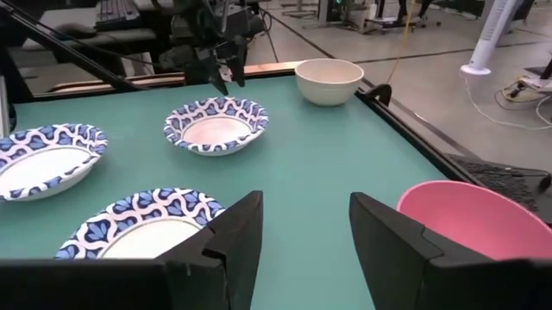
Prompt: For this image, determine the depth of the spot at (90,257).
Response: 0.307 m

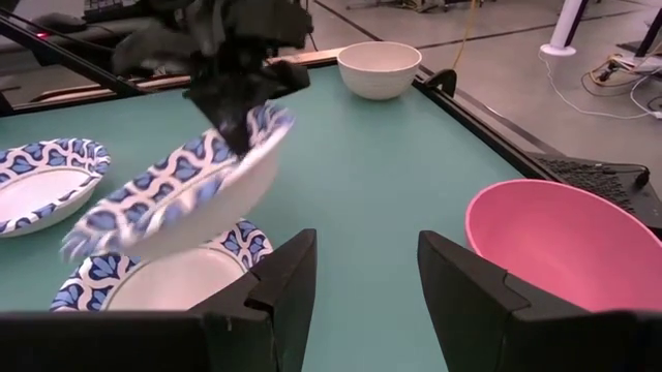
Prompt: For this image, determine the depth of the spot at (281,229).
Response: 0.380 m

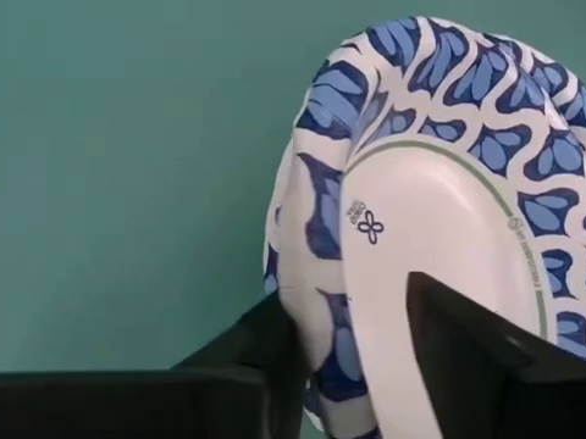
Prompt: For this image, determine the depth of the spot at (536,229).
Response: 0.150 m

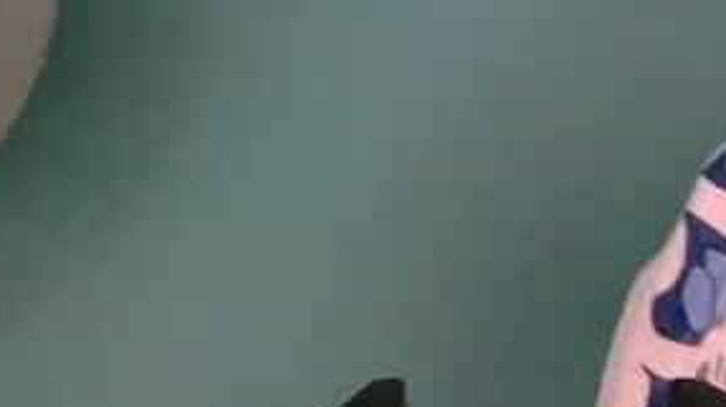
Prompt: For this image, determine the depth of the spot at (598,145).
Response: 0.186 m

